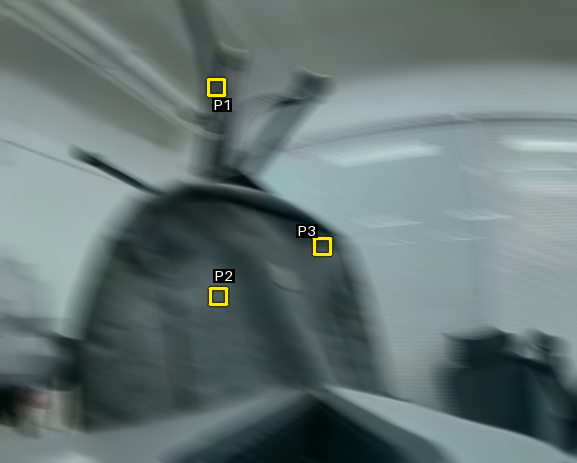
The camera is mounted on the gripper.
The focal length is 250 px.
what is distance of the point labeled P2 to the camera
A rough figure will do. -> 180 millimeters
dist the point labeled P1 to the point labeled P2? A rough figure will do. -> 329 millimeters
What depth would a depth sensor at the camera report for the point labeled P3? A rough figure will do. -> 305 millimeters
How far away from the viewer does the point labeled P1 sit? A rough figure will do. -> 362 millimeters
